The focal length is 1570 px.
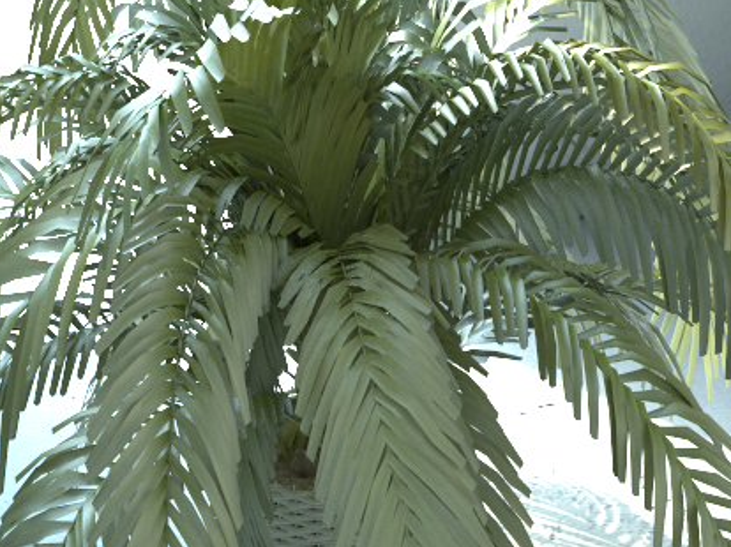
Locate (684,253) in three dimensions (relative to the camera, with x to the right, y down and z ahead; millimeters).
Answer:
(267, -19, 1363)

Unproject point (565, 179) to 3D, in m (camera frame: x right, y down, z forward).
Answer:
(0.17, -0.08, 1.40)

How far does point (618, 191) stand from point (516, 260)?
0.35 ft

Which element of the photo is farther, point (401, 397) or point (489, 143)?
point (489, 143)

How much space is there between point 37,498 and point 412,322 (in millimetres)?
319

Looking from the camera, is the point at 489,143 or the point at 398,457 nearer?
the point at 398,457

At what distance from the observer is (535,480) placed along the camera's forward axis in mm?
2141

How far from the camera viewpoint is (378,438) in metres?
1.21

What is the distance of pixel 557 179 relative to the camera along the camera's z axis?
4.59 ft

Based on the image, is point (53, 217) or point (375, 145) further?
point (375, 145)

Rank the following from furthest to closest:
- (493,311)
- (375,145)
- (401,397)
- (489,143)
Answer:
(375,145) → (489,143) → (493,311) → (401,397)

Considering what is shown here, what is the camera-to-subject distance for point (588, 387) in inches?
49.4

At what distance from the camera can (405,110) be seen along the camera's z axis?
5.15 ft

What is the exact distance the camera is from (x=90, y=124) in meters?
1.62

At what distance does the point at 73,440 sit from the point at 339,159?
40 cm

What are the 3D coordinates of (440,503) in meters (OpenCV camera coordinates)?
(0.05, 0.17, 1.19)

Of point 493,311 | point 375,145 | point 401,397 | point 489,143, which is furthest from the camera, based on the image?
point 375,145

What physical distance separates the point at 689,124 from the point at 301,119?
1.13 feet

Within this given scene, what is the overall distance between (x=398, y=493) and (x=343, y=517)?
45mm

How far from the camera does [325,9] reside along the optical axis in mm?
1406

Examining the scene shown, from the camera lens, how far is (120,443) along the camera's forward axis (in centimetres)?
116

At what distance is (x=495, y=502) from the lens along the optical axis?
1377 millimetres

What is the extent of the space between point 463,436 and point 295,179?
1.14 feet
